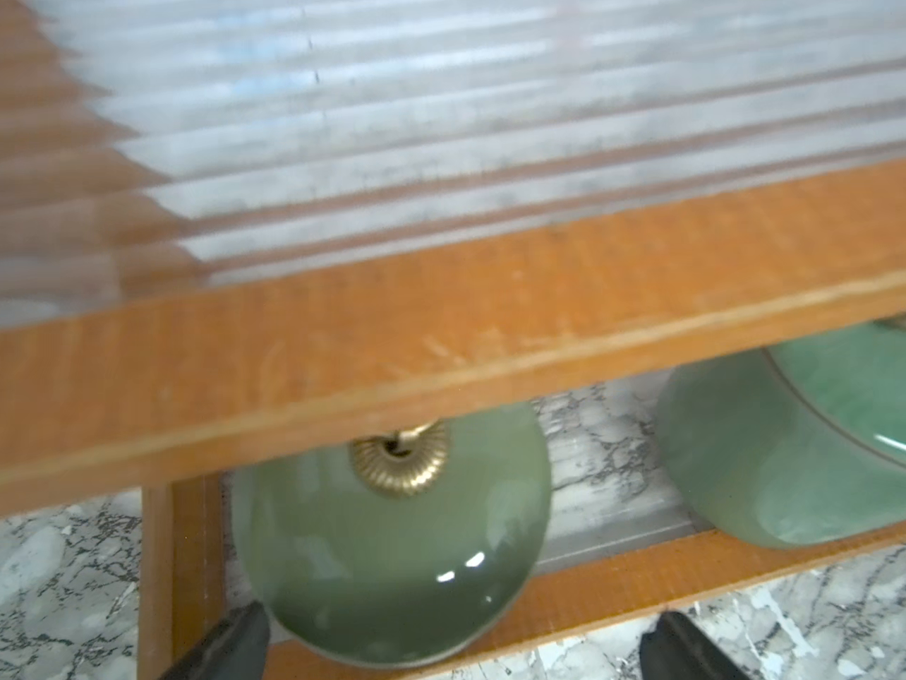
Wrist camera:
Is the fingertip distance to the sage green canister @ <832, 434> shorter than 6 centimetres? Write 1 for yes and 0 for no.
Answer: 0
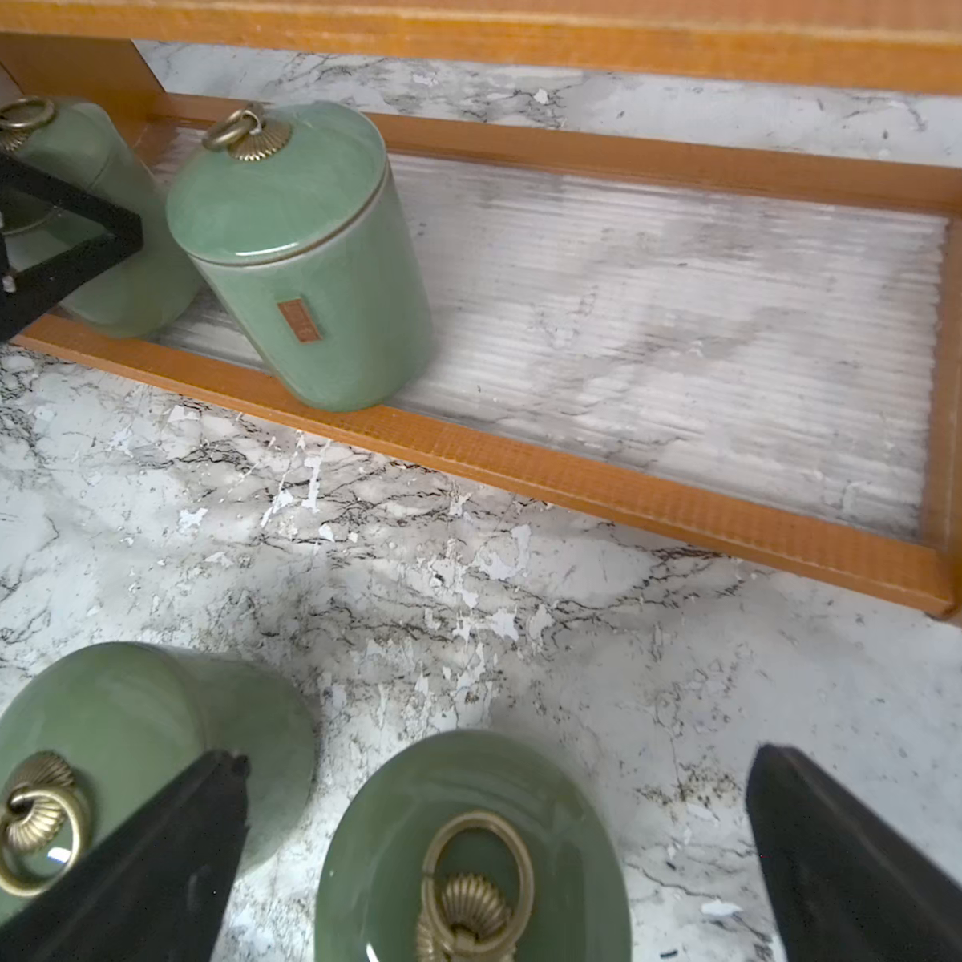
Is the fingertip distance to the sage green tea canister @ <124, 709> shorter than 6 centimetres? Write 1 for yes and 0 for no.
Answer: 0
